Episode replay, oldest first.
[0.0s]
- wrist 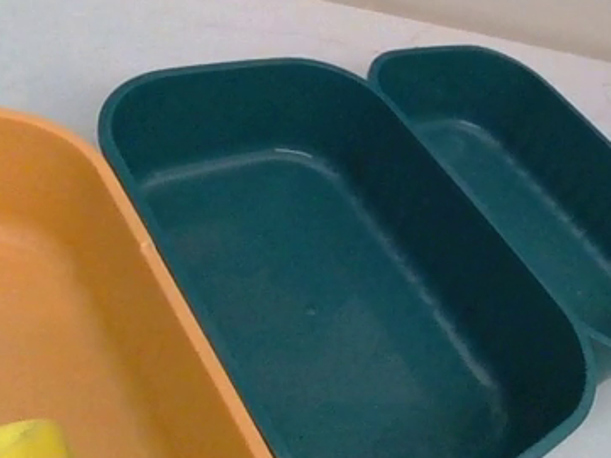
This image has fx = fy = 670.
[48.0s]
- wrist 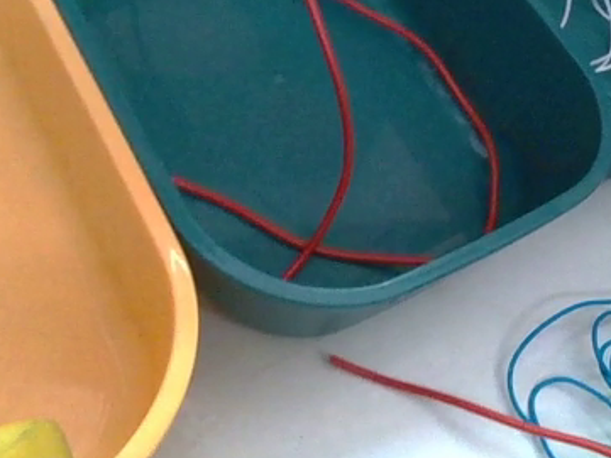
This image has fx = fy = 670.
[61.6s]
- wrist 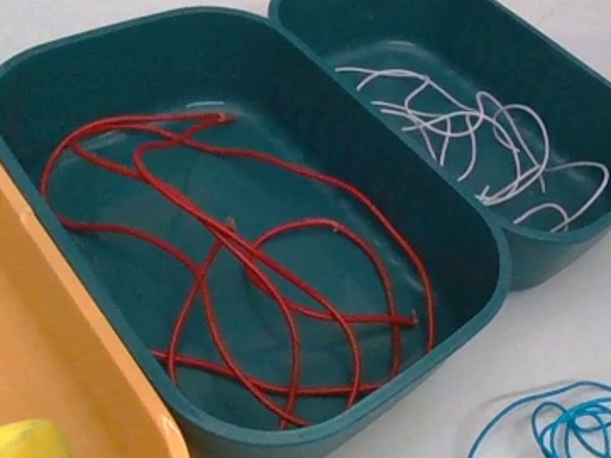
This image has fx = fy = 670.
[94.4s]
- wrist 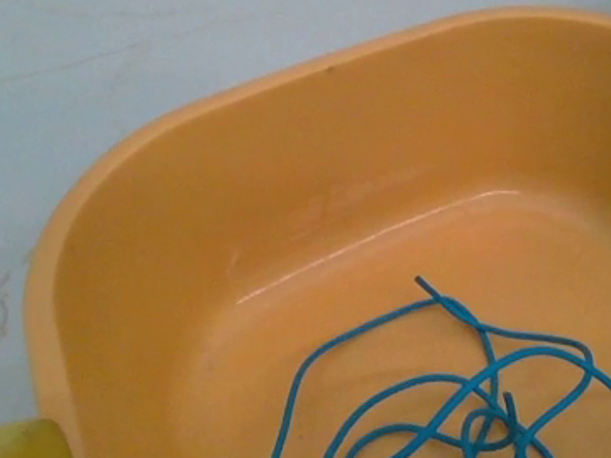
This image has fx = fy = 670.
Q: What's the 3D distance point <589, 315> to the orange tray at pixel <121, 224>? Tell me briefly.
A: Somewhere around 126 millimeters.
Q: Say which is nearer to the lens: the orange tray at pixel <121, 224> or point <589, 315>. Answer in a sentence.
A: The orange tray at pixel <121, 224> is nearer.
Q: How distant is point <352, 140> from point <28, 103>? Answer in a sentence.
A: I'd say 159 millimeters.
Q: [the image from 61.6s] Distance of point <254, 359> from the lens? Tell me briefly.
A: About 314 millimeters.
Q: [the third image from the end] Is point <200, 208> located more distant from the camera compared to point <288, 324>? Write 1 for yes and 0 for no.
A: 1
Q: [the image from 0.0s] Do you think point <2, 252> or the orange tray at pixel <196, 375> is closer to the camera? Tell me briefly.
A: Closer: the orange tray at pixel <196, 375>
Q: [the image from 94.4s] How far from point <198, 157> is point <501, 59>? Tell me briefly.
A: Close to 87 millimeters.
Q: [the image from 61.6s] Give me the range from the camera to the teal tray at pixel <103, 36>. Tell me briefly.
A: Estimated at 354 millimeters.
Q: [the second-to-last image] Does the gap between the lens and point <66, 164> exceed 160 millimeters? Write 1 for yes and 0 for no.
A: 1
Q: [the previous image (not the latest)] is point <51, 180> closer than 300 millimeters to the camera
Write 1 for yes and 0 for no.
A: 0
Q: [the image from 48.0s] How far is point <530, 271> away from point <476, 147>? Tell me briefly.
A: Around 60 millimeters.
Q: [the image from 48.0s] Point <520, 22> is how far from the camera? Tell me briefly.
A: Roughly 253 millimeters.
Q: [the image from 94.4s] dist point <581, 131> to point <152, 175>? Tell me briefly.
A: Around 120 millimeters.
